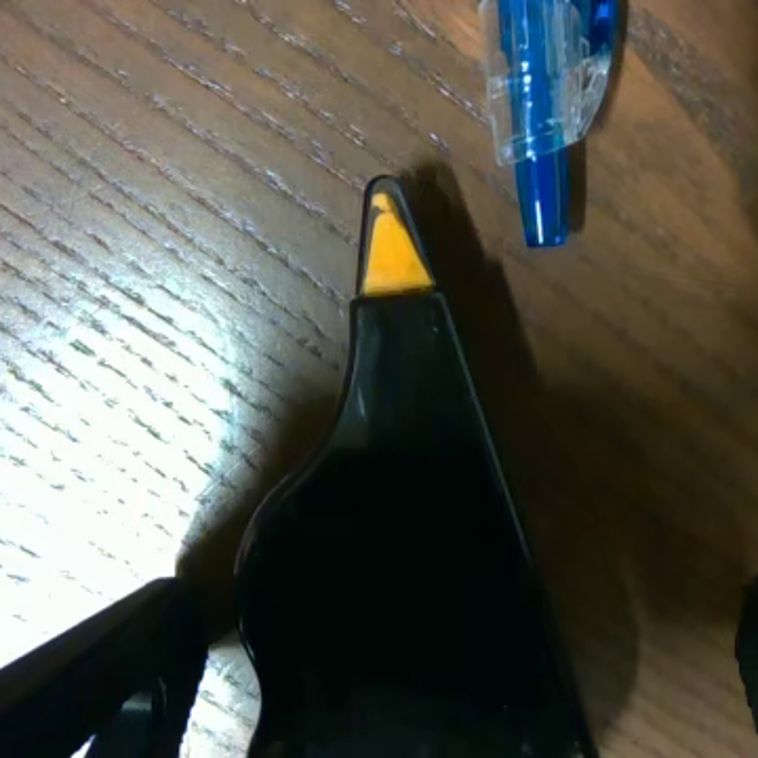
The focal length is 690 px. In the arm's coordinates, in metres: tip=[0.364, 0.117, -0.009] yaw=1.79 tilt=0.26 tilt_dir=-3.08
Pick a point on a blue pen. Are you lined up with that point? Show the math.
Blue pen: pixel (546, 34)
Where the gripper would land: (461, 627)
Gap right in the image ≈ 0.009 m
Gap up in the image ≈ 0.076 m
Image right, in the arm's axes = (cos(yaw), sin(yaw)) = (cos(1.79), sin(1.79)) = (-0.217, 0.976)
Image up, in the arm's axes = (-sin(yaw), cos(yaw)) = (-0.976, -0.217)
Move = gap right * image right + gap up * image up = 0.009 * (-0.217, 0.976) + 0.076 * (-0.976, -0.217) = (-0.076, -0.008) m
Goal = tip + move = (0.364, 0.117) + (-0.076, -0.008) = (0.288, 0.109) m
Length of the move = sqrt((-0.076)^2 + (-0.008)^2) = 0.076 m
Lined up (within 0.02 m)? 0.076 >= 0.02, so no
